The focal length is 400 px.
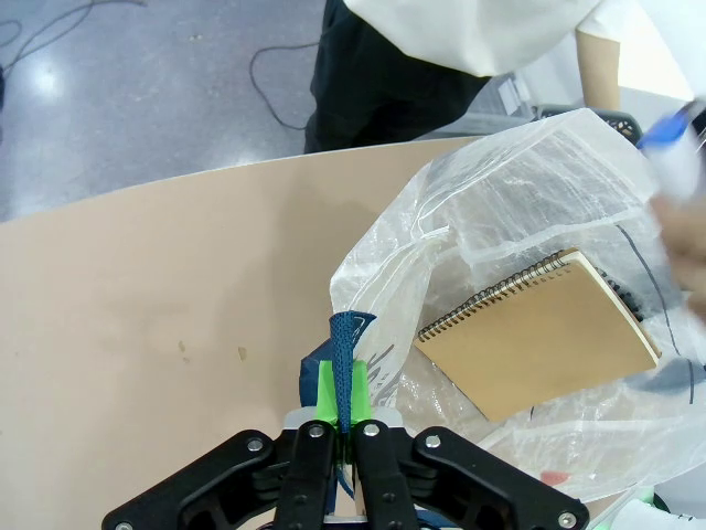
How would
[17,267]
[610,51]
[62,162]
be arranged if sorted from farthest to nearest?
[62,162] > [610,51] > [17,267]

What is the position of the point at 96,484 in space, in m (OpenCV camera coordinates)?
(-0.256, 0.213, 0.299)

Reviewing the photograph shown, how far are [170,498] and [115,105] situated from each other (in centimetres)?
155.6

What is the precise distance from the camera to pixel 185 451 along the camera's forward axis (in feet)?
1.092

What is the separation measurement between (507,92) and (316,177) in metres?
1.586

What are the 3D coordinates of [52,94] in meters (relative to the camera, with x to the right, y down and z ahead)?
(-1.184, -0.690, 1.144)

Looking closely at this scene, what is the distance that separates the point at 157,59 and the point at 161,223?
4.359 feet

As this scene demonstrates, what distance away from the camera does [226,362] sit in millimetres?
361

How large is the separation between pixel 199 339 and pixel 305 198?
17.9 cm

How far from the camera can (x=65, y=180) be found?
1.119m

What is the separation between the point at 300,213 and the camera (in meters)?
0.407

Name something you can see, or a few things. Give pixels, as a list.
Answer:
- tan spiral notebook (539,330)

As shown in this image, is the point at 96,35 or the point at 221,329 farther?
the point at 96,35

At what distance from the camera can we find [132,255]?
35.4 cm

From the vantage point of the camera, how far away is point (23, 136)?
1090 millimetres

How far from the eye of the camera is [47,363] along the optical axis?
30.9cm

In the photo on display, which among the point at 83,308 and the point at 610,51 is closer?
the point at 83,308

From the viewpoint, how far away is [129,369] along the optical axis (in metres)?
0.334
